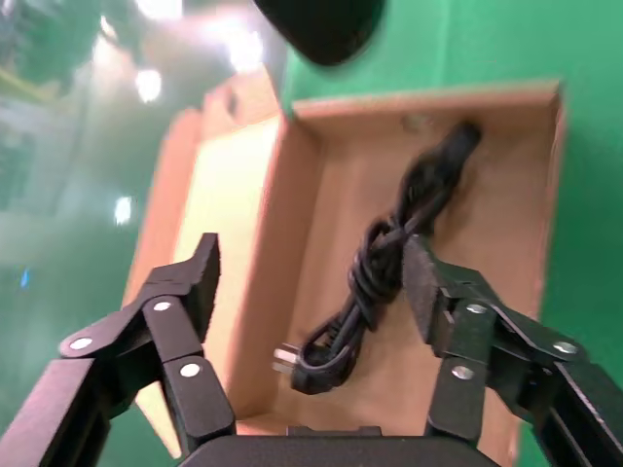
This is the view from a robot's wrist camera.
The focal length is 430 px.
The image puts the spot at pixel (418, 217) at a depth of 11.6 in.
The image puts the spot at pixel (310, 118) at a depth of 13.9 in.
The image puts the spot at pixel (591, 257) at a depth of 10.7 in.
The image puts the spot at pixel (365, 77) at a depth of 15.7 in.
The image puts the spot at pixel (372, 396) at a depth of 12.2 in.
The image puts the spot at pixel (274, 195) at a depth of 13.6 in.
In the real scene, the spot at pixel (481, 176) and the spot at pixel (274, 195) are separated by 6.2 in, point to point.
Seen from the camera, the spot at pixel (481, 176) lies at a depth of 12.2 in.
